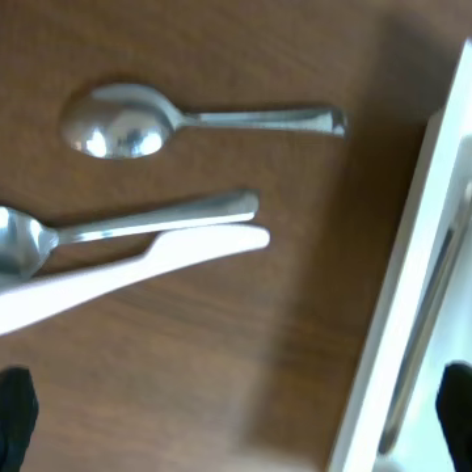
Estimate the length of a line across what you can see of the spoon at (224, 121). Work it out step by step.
True size ≈ 18.8 cm
Opposite edges: (62, 121), (345, 121)
Size in the image = 345 − 62 = 283 px
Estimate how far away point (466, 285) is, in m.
0.311
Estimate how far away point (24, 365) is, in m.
0.227
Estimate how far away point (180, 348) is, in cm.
25.7
